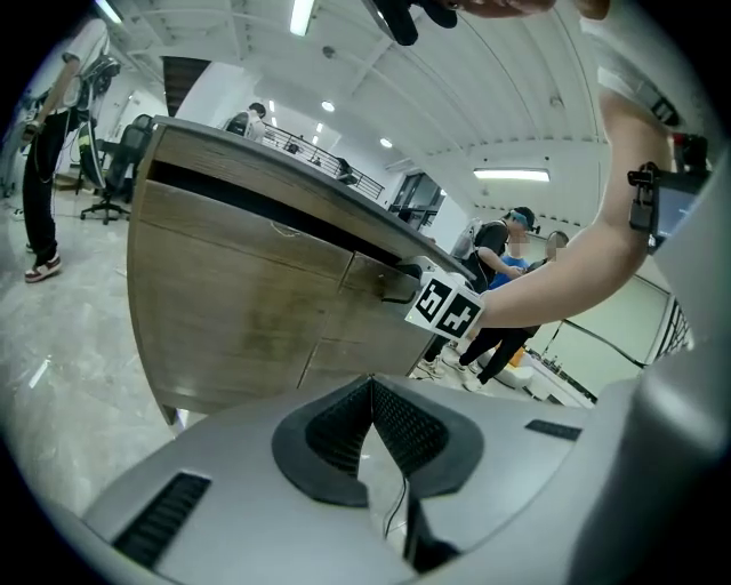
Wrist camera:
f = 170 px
Determine whether the curved wooden cabinet @ 252,307 is located at a distance greater than 11 cm from the camera. yes
Depth to the spot at pixel 464,379, please. Use centimeters. No need to be exact. The photo places the spot at pixel 464,379 at a depth of 144 cm.
i need the depth for the spot at pixel 300,374
Use centimeters. No need to be exact. The camera sees the spot at pixel 300,374 at a depth of 38 cm.
For the spot at pixel 330,370 and the spot at pixel 419,312, whose distance to the camera is larger? Given the spot at pixel 330,370 and the spot at pixel 419,312, the farther one from the lens is the spot at pixel 330,370.
Give me the range from the camera to the spot at pixel 313,208. Use centimeters. No need to be exact. The distance between the lens and the spot at pixel 313,208 is 24 cm.
So how far away from us is the spot at pixel 336,357 in this picture (centimeters)? No need to be exact. Measured from the camera, the spot at pixel 336,357 is 40 cm away.
How far apart are the spot at pixel 419,312 and the curved wooden cabinet @ 252,307 in real space, point to point (centimeters)? No need to be exact. The distance of the spot at pixel 419,312 from the curved wooden cabinet @ 252,307 is about 27 cm.
